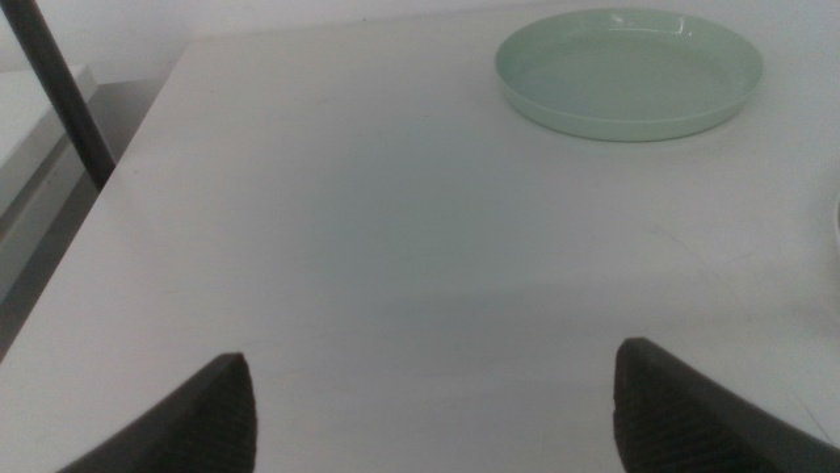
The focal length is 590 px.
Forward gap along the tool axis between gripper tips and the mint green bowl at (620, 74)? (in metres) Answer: About 0.365 m.
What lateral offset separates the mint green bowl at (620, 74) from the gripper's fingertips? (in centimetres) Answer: Right: 14.9 cm.
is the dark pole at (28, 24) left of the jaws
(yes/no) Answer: Yes.
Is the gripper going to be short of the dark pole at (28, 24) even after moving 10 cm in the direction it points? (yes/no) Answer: Yes.
